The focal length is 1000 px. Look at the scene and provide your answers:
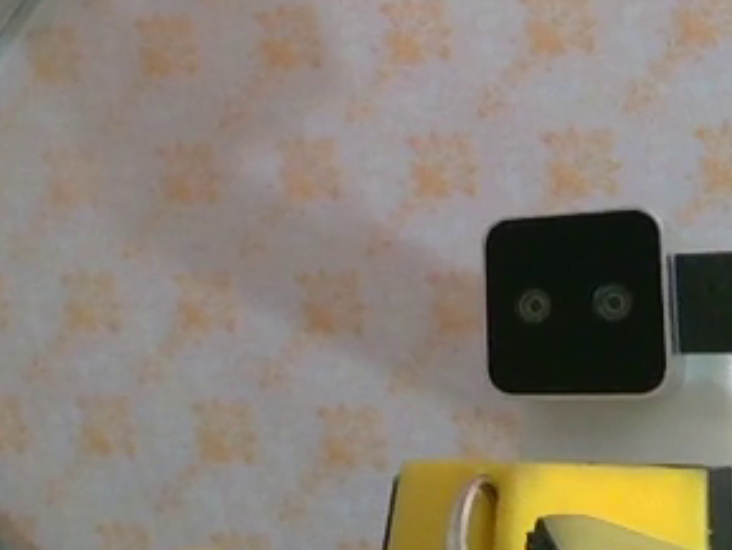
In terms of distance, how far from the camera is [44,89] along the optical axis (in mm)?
749

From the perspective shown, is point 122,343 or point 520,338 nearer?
point 520,338

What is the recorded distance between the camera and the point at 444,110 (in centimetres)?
66.7

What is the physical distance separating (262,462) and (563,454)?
518 millimetres

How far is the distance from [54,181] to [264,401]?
23.2cm

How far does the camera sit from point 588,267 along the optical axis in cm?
22.3

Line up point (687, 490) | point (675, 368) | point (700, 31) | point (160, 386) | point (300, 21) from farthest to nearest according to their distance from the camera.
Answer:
point (160, 386) → point (300, 21) → point (700, 31) → point (675, 368) → point (687, 490)

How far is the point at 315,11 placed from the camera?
0.687 m

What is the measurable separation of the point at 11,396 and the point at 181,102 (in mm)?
265

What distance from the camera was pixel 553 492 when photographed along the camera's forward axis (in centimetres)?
13.7

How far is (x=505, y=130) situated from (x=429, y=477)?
525 mm

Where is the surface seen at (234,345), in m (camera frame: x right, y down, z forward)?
(-0.094, 0.050, 0.720)

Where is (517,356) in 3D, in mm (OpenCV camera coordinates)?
(34, 18, 227)

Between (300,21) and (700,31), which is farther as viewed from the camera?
(300,21)

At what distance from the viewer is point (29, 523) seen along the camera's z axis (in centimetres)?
77.6

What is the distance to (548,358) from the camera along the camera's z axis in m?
0.224

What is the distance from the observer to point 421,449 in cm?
68.6
